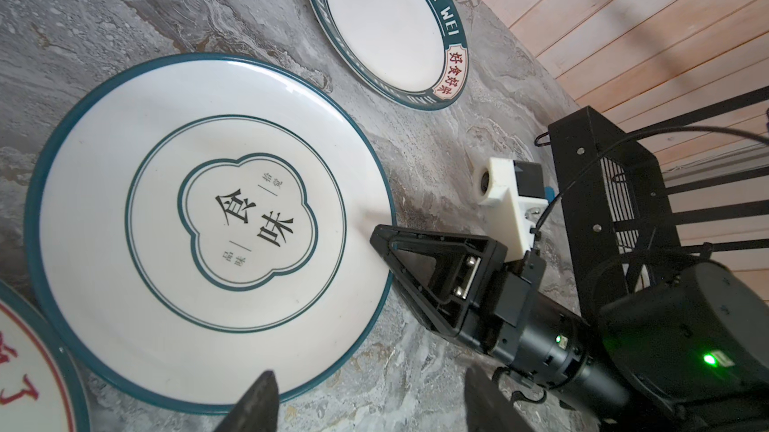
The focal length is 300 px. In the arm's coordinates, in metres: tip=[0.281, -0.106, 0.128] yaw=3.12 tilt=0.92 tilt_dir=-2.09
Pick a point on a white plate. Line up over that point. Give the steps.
White plate: pixel (19, 402)
Where the gripper would land: (272, 354)
Offset right in the picture ≈ -0.103 m
Offset up in the picture ≈ -0.011 m
Picture right, in the arm's axes = (cos(yaw), sin(yaw)) = (cos(3.12), sin(3.12)) = (-1.000, 0.022)
Picture up, in the arm's axes = (-sin(yaw), cos(yaw)) = (-0.022, -1.000)
Move = offset right × picture right + offset up × picture up = -0.103 × (-1.000, 0.022) + (-0.011) × (-0.022, -1.000) = (0.103, 0.009) m
Goal = tip + move = (0.281, -0.106) + (0.103, 0.009) = (0.384, -0.097) m
Length of the move = √(0.103² + 0.009²) = 0.103 m
Lined up already (within 0.02 m)? 0.103 ≥ 0.02, so no
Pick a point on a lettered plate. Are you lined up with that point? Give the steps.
Lettered plate: pixel (209, 197)
Where the gripper would land: (272, 354)
Offset right in the picture ≈ -0.047 m
Offset up in the picture ≈ 0.085 m
Picture right, in the arm's axes = (cos(yaw), sin(yaw)) = (cos(3.12), sin(3.12)) = (-1.000, 0.022)
Picture up, in the arm's axes = (-sin(yaw), cos(yaw)) = (-0.022, -1.000)
Move = offset right × picture right + offset up × picture up = -0.047 × (-1.000, 0.022) + 0.085 × (-0.022, -1.000) = (0.045, -0.086) m
Goal = tip + move = (0.281, -0.106) + (0.045, -0.086) = (0.326, -0.192) m
Length of the move = √(0.045² + (-0.086)²) = 0.097 m
Lined up (within 0.02 m)? 0.097 ≥ 0.02, so no
